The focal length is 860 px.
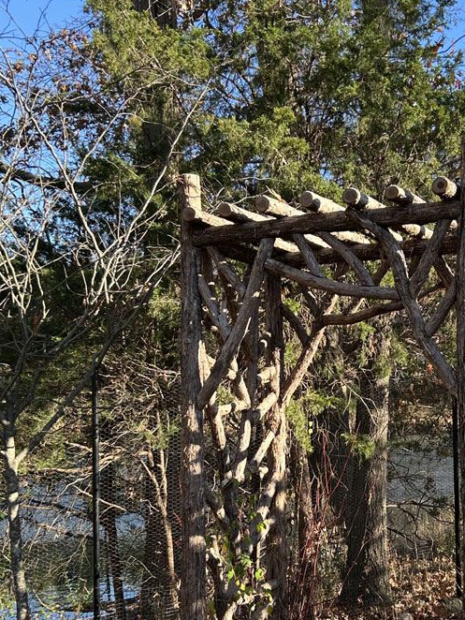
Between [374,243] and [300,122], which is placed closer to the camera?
[374,243]

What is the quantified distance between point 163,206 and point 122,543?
122 inches

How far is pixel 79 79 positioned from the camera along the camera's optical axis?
7048mm

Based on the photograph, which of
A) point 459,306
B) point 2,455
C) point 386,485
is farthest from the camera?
point 386,485

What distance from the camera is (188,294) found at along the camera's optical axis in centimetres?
475

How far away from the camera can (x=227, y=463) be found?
5056mm

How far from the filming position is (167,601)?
289 inches

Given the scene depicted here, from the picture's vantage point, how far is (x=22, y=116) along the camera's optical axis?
5323 millimetres

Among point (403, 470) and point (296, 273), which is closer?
point (296, 273)

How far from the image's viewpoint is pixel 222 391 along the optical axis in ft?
21.6

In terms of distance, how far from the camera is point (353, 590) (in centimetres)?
793

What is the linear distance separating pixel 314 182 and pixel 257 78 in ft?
3.55

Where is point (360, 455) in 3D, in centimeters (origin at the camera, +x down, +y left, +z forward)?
(136, -120, 797)

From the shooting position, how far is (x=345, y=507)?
807 centimetres

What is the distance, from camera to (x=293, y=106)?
7403 mm

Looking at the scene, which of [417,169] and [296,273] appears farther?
[417,169]

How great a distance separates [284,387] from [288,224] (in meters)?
1.51

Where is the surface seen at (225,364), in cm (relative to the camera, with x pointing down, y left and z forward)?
(29, 4, 458)

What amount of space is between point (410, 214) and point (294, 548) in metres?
4.12

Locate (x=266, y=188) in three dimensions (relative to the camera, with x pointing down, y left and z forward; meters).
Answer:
(-0.89, -0.26, 6.56)

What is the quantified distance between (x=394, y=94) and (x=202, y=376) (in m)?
3.66

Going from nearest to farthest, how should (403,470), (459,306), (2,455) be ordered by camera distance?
(459,306) < (2,455) < (403,470)

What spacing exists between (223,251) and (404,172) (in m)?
2.90
